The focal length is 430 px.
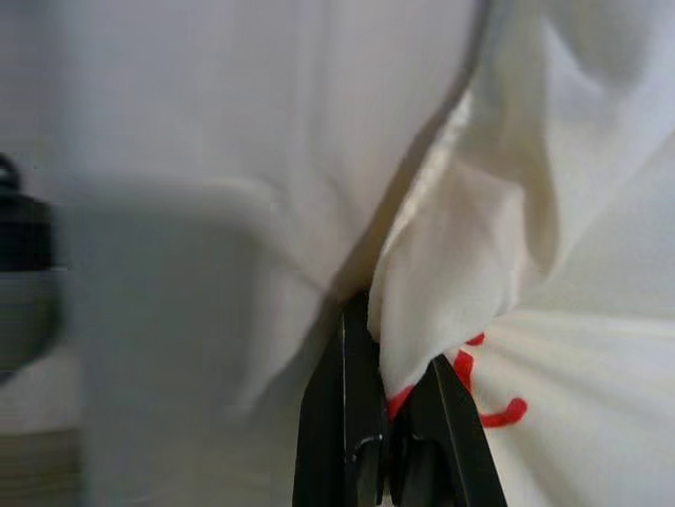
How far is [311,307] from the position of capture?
9.2 cm

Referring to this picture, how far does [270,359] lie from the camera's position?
93 mm

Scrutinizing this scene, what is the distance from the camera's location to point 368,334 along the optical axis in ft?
0.257

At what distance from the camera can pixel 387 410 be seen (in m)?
0.070

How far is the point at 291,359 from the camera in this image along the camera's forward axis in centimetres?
9.4

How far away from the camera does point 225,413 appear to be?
0.314 feet

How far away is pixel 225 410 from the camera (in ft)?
0.314

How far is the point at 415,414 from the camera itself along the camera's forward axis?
0.219 feet

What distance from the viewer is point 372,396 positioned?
6.9 cm
